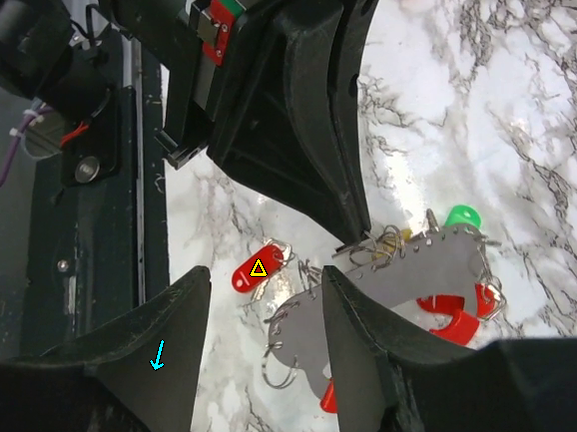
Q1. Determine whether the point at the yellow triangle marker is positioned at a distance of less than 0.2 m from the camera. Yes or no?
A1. No

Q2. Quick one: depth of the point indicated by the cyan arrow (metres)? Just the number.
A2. 0.084

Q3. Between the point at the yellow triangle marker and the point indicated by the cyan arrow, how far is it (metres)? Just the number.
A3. 0.229

